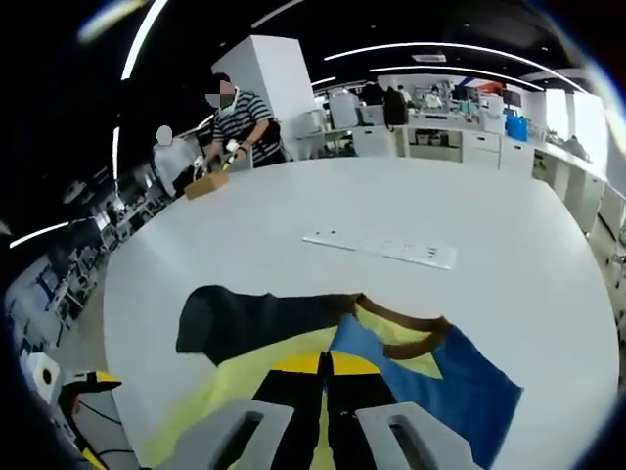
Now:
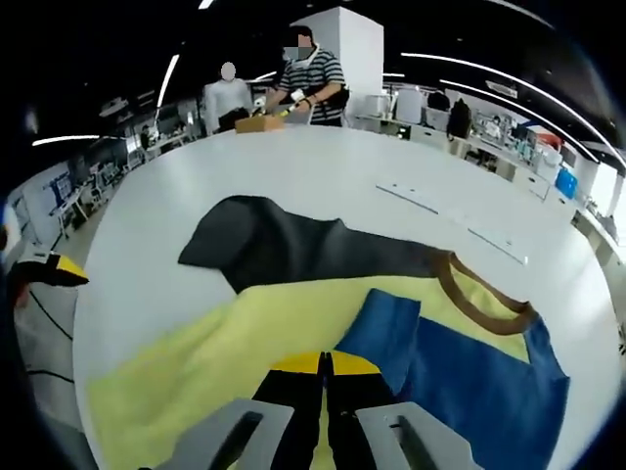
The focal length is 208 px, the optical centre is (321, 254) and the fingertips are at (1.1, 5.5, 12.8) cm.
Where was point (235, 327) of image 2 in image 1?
[220, 388]
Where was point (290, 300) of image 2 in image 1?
[248, 366]
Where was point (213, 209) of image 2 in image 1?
[186, 304]
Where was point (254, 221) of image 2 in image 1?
[214, 309]
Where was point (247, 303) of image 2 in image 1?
[223, 373]
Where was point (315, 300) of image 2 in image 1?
[264, 362]
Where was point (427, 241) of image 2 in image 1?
[341, 287]
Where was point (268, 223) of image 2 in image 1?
[223, 309]
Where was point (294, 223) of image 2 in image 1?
[241, 303]
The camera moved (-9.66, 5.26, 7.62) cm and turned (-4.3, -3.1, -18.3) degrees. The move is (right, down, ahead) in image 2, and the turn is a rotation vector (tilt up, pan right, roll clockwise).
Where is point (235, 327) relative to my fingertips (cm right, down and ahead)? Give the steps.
In image 1: (220, 388)
Lens distortion: too large to triangulate
Estimated depth ≈ 14.5 cm
Right of the camera ≈ -6.7 cm
Down from the camera ≈ 5.7 cm
From the fingertips = (right, down, depth) - fingertips = (-6.7, 5.7, 14.5) - (1.1, 5.5, 12.8) = (-7.8, 0.2, 1.7) cm
Would the fingertips close on that exact spot? no
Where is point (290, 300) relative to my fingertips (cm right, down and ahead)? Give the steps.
In image 1: (248, 366)
Lens distortion: too large to triangulate
Estimated depth ≈ 16.7 cm
Right of the camera ≈ -2.6 cm
Down from the camera ≈ 3.8 cm
From the fingertips = (right, down, depth) - fingertips = (-2.6, 3.8, 16.7) - (1.1, 5.5, 12.8) = (-3.7, -1.7, 3.9) cm
Would the fingertips close on that exact spot? no
